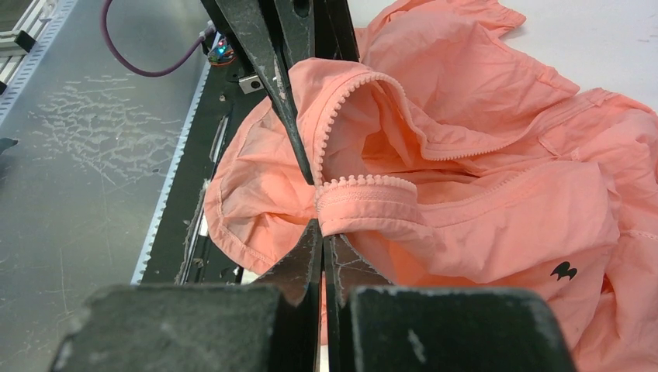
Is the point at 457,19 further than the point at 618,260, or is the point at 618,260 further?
the point at 457,19

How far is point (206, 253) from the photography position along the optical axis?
1.240ft

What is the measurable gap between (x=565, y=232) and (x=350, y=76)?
0.573 feet

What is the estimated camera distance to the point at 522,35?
0.433 meters

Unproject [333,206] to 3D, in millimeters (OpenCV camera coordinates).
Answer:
(2, 7, 125)

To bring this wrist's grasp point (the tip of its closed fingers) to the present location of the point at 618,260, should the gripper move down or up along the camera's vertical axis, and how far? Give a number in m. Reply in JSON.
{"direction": "down", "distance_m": 0.039}

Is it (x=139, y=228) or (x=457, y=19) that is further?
(x=139, y=228)

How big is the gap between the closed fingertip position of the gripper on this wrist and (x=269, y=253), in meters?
0.224

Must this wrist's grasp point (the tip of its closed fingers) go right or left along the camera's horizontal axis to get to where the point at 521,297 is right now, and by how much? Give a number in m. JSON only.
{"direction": "right", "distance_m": 0.021}

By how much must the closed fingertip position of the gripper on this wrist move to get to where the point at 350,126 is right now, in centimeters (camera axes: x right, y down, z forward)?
(1.3, -4.7, 1.8)

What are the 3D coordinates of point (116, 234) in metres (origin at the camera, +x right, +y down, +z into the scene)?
(-0.258, 0.058, 0.407)

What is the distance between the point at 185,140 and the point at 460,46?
354mm

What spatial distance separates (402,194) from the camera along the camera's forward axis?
0.438 feet

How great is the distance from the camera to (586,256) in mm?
225

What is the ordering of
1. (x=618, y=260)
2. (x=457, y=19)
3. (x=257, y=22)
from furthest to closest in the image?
(x=457, y=19) → (x=618, y=260) → (x=257, y=22)

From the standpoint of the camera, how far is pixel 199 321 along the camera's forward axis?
32 millimetres

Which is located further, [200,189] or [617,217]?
[200,189]

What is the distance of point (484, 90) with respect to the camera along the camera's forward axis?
344 millimetres

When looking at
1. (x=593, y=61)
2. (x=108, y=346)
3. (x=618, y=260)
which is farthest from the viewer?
(x=593, y=61)

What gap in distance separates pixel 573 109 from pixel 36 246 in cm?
65.4

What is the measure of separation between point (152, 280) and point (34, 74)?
0.479 metres

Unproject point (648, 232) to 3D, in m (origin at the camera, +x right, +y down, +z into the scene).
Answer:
(0.244, 0.035, 0.253)

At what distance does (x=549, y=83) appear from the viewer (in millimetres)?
340

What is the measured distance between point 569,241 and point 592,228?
0.74 inches

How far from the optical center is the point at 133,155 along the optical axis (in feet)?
1.497

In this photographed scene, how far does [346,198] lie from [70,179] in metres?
0.491

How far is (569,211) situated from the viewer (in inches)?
8.59
